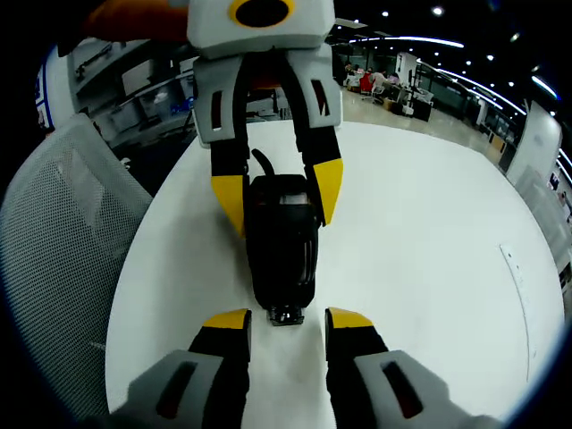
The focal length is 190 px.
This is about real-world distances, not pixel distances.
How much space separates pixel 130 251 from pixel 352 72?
20.976 ft

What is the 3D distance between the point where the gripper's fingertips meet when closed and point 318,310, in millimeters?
30

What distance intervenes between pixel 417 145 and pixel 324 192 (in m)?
0.46

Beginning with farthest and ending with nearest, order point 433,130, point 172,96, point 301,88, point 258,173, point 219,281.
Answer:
point 433,130 > point 172,96 > point 258,173 > point 219,281 > point 301,88

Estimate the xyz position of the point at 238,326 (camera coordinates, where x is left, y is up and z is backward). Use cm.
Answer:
(2.6, -5.4, -8.3)

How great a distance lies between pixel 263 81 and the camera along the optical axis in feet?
0.33

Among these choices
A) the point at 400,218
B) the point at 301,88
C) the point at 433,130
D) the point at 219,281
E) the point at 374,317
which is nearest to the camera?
the point at 301,88

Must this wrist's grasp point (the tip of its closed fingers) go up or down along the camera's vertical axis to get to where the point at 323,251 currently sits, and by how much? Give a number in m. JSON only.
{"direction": "up", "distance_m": 0.032}

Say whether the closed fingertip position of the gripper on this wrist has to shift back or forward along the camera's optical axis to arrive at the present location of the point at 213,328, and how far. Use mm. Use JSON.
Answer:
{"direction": "back", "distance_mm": 46}

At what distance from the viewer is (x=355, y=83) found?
415.5cm

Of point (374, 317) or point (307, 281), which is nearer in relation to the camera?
point (307, 281)

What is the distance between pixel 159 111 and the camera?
769 mm

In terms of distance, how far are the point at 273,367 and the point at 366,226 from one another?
172 mm

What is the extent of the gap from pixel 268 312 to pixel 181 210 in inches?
6.91

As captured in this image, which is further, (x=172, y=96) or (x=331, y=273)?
(x=172, y=96)

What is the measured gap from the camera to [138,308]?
0.13m

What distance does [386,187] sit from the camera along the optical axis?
25.5 centimetres

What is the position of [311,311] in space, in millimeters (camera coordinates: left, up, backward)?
(-19, -75, -143)

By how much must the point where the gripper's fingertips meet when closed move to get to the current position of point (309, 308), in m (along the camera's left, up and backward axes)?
(-0.013, -0.011, -0.019)

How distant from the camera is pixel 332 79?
9.1 cm

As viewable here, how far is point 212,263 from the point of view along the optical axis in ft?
0.57

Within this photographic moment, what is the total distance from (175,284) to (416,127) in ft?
13.94

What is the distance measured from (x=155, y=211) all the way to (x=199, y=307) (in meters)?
0.17

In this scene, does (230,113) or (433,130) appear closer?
(230,113)

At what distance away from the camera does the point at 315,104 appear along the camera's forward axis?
9.8cm

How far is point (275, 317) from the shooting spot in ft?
0.42

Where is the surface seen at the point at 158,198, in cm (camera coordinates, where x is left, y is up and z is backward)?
(20.2, 3.5, -24.2)
